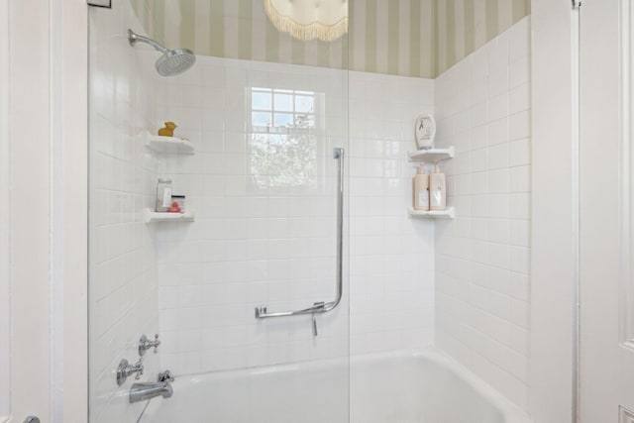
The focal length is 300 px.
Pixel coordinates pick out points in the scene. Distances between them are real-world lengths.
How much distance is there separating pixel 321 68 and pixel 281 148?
383mm

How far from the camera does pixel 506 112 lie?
49.2 inches

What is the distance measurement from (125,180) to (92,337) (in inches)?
19.1

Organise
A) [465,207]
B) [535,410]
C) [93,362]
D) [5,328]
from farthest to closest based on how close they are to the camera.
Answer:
[465,207] → [535,410] → [93,362] → [5,328]

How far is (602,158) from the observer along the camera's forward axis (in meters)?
0.90

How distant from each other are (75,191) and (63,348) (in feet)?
1.24

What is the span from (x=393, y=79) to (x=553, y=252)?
1150mm

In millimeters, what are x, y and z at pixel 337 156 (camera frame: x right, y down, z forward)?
(93, -254, 1377)

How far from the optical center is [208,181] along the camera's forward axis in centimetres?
125

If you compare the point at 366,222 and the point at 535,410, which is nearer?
the point at 535,410

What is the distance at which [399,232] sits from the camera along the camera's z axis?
5.55ft

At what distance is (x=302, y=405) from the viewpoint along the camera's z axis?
131 centimetres

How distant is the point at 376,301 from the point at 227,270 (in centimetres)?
85

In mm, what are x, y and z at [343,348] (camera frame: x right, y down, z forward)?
(123, 639, 1406)

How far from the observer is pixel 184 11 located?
117cm

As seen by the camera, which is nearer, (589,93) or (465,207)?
(589,93)

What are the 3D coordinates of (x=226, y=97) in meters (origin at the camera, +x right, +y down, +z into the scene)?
(-0.37, -0.47, 1.23)

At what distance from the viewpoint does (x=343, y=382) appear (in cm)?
135

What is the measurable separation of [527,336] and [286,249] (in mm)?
1005

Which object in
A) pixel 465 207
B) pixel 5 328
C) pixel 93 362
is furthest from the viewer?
pixel 465 207

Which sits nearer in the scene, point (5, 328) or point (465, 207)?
point (5, 328)

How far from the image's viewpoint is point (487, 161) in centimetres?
135

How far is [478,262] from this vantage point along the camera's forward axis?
4.62 ft
